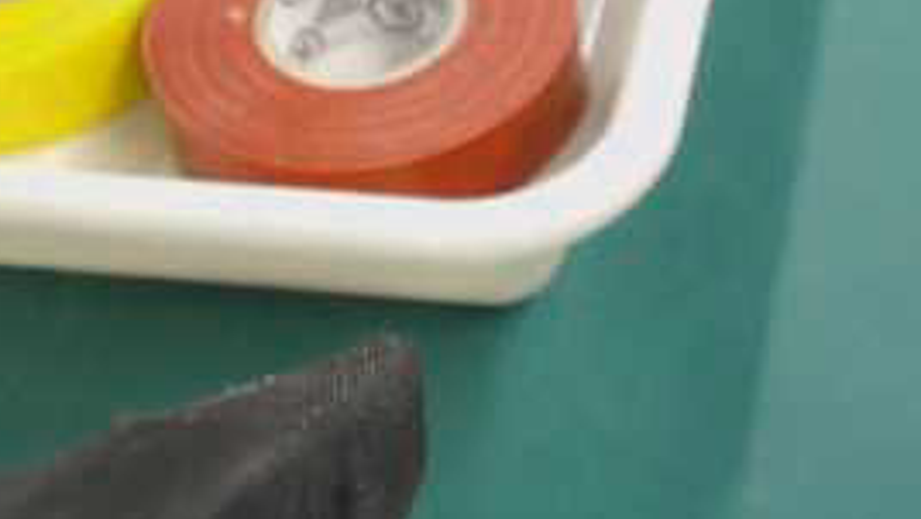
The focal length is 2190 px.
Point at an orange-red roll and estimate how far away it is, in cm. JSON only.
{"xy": [369, 36], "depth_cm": 37.9}
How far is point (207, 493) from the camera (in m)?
0.124
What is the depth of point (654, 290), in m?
0.359
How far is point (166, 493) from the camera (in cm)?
12.3
